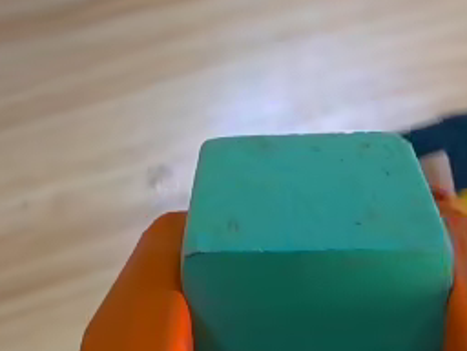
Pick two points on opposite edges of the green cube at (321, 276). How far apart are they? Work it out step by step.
Actual size ≈ 4.1 cm
Edge pixels: (183, 281), (453, 272)
Size in pixels = √((453 − 183)² + (281 − 272)²) = 270 px
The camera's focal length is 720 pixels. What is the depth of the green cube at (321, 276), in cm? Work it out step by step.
Distance from the camera = focal length × actual size ÷ size in pixels = 720 × 4.1 ÷ 270 = 10.9 cm
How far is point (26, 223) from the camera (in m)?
0.383
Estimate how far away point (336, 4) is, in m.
0.378
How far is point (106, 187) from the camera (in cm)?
38.4
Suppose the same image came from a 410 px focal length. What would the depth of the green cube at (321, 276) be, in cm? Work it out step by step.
Distance from the camera = focal length × actual size ÷ size in pixels = 410 × 4.1 ÷ 270 = 6.2 cm
